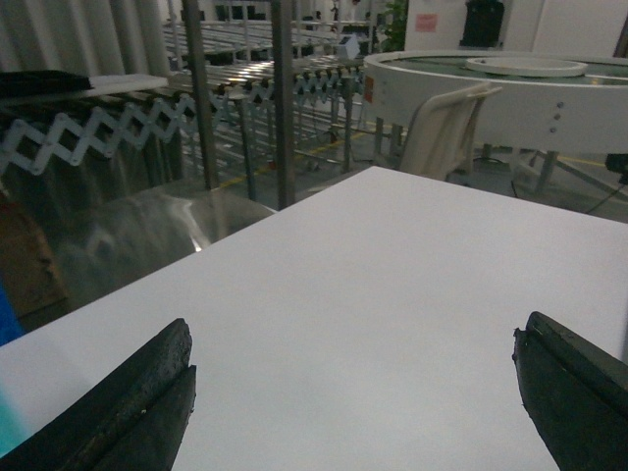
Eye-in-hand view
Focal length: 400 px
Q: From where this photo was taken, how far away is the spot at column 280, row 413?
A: The depth is 13.2 in.
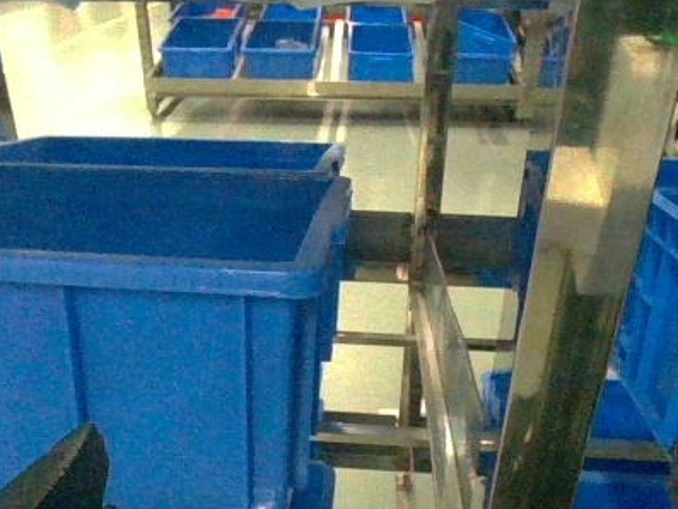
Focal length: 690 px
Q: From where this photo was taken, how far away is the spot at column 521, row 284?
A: The depth is 11.1 in.
